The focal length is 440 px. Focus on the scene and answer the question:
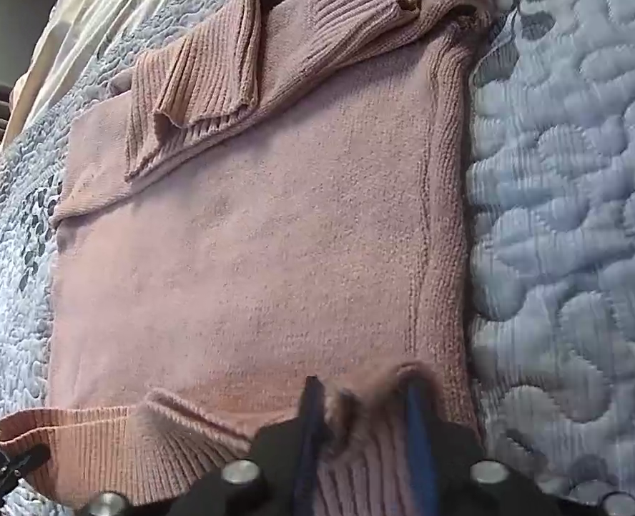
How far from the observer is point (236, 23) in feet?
0.983

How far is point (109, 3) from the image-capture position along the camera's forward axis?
0.630m

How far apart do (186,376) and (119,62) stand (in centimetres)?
47.2

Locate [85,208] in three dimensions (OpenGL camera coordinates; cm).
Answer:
(-24.7, 5.5, -41.8)

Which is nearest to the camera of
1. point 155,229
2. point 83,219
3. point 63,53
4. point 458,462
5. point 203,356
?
point 458,462

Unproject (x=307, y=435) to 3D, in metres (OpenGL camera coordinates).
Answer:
(-0.003, -0.038, -0.089)

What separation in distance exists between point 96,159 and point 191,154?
19.9 cm

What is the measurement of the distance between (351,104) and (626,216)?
6.04 inches

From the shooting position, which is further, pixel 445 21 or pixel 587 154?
pixel 445 21

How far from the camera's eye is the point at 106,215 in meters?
0.403

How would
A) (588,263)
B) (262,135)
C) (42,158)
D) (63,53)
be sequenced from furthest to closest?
(63,53) → (42,158) → (262,135) → (588,263)

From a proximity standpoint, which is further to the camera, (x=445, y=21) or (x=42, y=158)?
(x=42, y=158)

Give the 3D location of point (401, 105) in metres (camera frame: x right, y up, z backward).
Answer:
(0.039, 0.073, -0.198)

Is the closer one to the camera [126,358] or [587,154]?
[587,154]

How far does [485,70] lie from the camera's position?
17.9cm

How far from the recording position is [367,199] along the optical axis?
198 mm

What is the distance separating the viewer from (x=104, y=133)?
44.5cm

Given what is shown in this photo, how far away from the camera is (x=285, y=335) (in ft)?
0.689

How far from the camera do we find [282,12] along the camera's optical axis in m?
0.295

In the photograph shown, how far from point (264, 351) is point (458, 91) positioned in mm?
155

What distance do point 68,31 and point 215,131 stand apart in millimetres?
749

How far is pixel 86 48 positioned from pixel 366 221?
27.08 inches

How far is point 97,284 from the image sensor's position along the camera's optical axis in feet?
1.215
